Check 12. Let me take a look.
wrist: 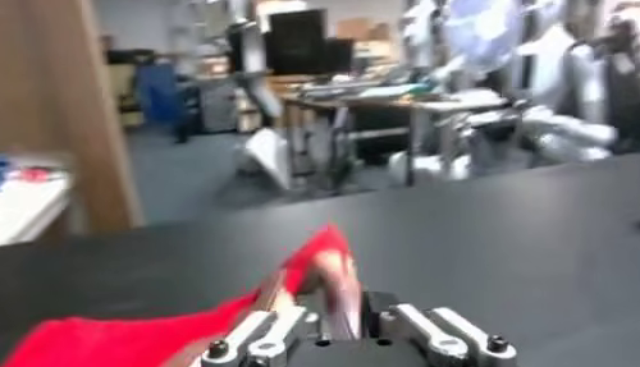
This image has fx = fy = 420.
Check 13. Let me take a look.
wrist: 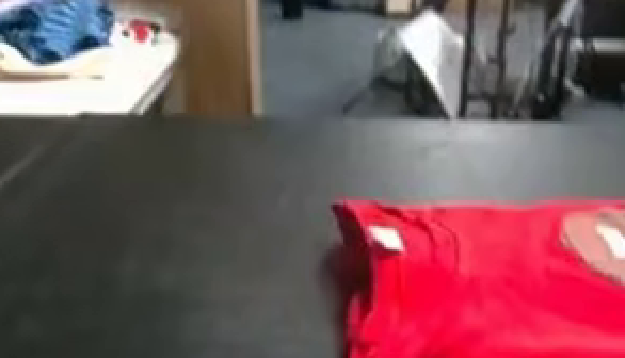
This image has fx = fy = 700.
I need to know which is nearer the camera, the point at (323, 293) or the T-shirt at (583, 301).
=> The T-shirt at (583, 301) is closer.
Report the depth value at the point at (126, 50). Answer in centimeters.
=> 104 cm, roughly.
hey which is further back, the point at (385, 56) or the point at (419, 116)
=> That would be the point at (385, 56).
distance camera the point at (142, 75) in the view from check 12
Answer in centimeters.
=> The depth is 727 cm.
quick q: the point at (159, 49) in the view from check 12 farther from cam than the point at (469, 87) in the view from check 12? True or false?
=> True
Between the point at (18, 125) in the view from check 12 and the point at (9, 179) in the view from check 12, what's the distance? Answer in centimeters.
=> My estimate is 49 cm.
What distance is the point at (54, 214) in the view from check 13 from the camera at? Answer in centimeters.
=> Maybe 54 cm.
